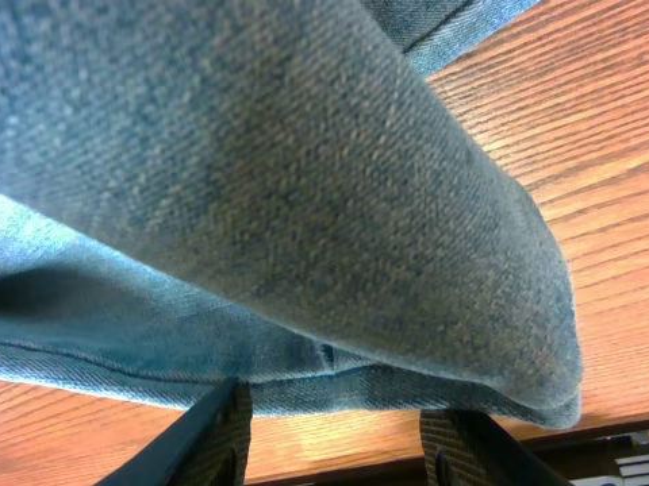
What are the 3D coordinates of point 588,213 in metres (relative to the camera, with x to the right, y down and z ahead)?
(0.097, -0.011, 0.158)

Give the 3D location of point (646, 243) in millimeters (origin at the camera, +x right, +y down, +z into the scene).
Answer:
(126, 0, 167)

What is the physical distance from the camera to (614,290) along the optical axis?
0.185 meters

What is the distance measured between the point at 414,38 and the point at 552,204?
0.082 metres

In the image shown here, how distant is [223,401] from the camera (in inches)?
3.15

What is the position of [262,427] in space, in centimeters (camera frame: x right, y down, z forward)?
(-3.9, 11.7, 27.8)

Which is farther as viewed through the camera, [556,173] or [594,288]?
[594,288]

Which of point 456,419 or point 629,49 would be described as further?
point 629,49

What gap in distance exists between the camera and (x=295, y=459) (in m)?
0.303

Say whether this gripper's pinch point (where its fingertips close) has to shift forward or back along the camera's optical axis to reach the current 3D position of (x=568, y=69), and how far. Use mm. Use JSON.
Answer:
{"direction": "forward", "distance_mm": 29}

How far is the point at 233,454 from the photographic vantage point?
0.085 meters

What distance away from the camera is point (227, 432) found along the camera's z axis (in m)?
0.081

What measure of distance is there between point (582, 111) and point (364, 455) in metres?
0.245

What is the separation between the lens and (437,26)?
113mm

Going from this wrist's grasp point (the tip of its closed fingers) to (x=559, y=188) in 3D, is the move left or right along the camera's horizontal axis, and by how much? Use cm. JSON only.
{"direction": "right", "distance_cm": 8.0}

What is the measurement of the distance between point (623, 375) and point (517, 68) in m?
0.192

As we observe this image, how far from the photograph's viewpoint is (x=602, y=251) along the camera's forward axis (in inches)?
6.70

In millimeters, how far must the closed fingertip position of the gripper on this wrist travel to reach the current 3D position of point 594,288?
146

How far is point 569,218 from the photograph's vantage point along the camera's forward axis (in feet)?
0.524

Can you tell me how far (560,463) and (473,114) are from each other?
0.247 m

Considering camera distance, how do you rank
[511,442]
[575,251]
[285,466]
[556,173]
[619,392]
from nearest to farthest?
[511,442] < [556,173] < [575,251] < [619,392] < [285,466]

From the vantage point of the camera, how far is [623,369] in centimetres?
22.5

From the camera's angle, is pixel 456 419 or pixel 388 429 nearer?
pixel 456 419

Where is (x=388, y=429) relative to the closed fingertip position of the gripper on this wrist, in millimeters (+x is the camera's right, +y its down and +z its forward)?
(39, 83, 179)

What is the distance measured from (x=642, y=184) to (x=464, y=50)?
85 millimetres

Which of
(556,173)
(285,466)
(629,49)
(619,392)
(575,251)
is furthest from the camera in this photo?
(285,466)

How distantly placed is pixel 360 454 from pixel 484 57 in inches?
10.06
